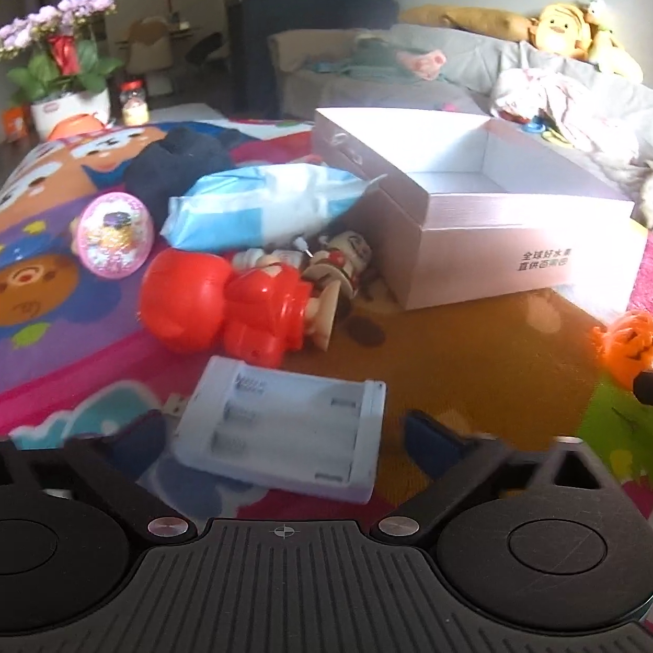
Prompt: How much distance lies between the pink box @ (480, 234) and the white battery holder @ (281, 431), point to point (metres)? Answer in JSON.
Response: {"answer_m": 0.136}

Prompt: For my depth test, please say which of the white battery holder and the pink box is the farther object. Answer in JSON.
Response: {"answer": "pink box"}

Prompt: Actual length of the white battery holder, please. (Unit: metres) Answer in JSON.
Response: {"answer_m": 0.073}

